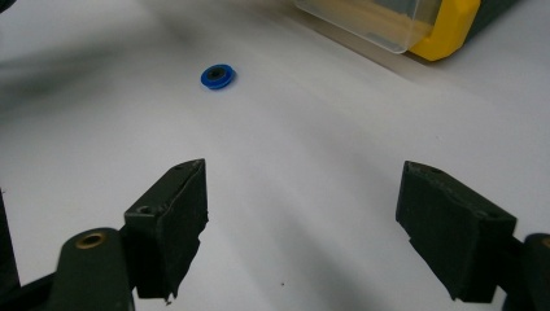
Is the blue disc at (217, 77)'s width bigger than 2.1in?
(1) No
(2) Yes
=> 1
